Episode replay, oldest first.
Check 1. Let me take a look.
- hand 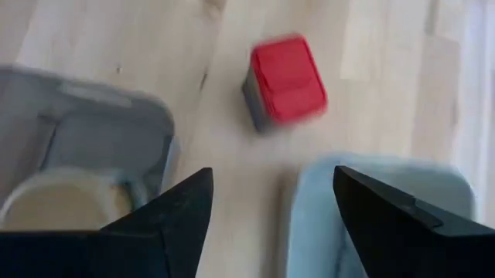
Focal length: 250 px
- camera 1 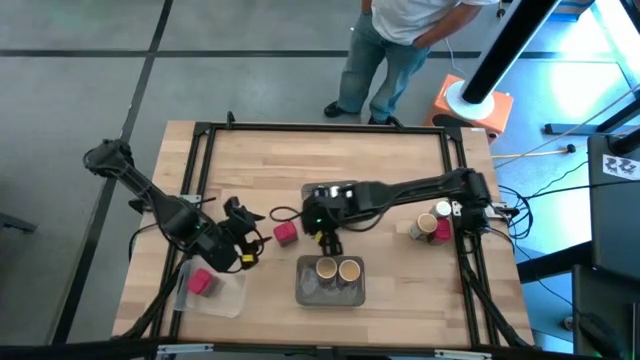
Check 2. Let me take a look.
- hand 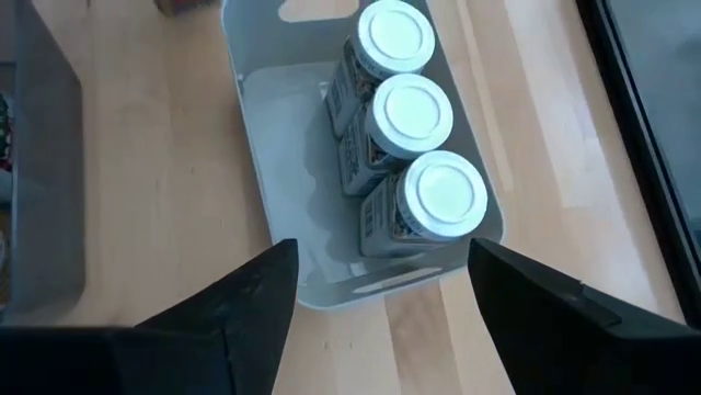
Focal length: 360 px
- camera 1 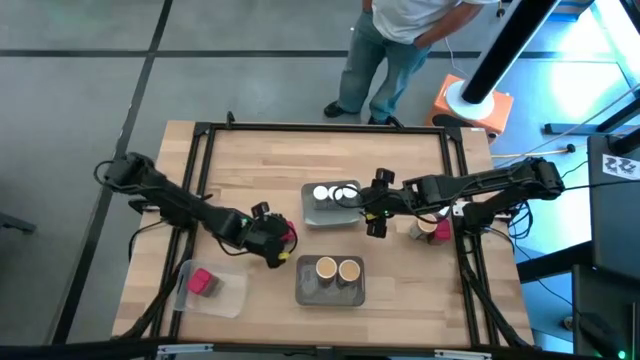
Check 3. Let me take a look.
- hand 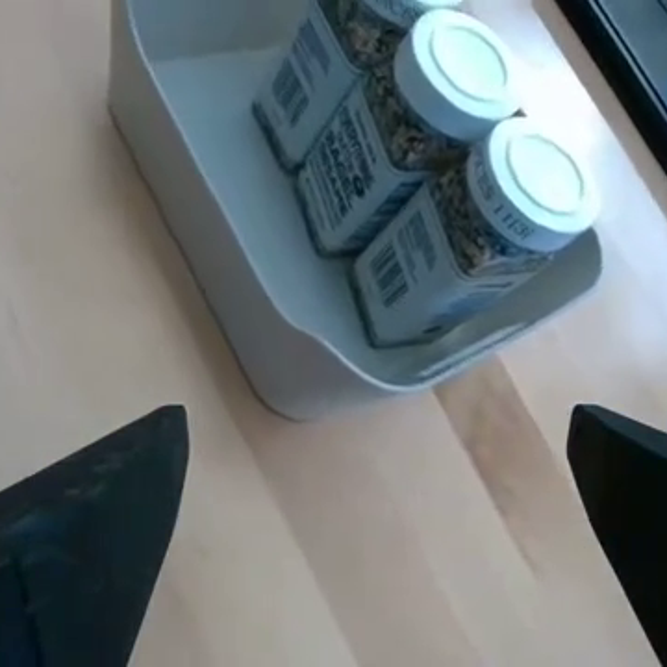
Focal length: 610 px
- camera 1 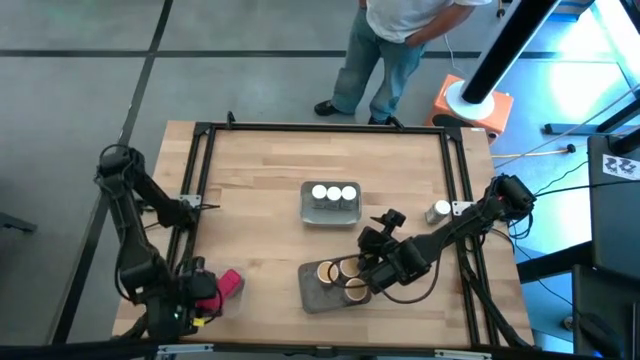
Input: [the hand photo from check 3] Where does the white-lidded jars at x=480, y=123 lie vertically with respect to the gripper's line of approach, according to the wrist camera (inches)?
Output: up 2.0 inches
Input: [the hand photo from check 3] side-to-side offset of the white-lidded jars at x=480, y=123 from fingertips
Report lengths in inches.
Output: right 1.5 inches
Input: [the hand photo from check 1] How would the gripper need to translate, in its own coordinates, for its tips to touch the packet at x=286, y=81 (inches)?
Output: right 0.6 inches, up 1.3 inches, forward 3.0 inches
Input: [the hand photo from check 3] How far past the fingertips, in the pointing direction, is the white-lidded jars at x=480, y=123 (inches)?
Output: 4.3 inches
